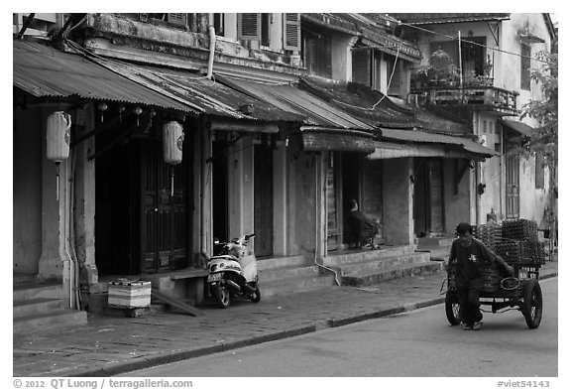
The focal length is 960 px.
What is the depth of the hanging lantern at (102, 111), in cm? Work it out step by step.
Edges: (106, 103), (100, 122)
True size ≈ 26.3 cm
Size in the image = √((106 − 100)² + (122 − 103)²) = 20 px
Distance = focal length × true size / size in the image = 960 × 26.3 / 20 = 1262.4 cm
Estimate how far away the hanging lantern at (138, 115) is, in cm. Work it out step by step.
Edges: (135, 107), (139, 125)
True size ≈ 25.7 cm
Size in the image = √((139 − 135)² + (125 − 107)²) = 18 px
Distance = focal length × true size / size in the image = 960 × 25.7 / 18 = 1370.7 cm
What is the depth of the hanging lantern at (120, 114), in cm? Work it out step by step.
Edges: (123, 105), (118, 121)
True size ≈ 22.5 cm
Size in the image = √((123 − 118)² + (121 − 105)²) = 17 px
Distance = focal length × true size / size in the image = 960 × 22.5 / 17 = 1270.6 cm
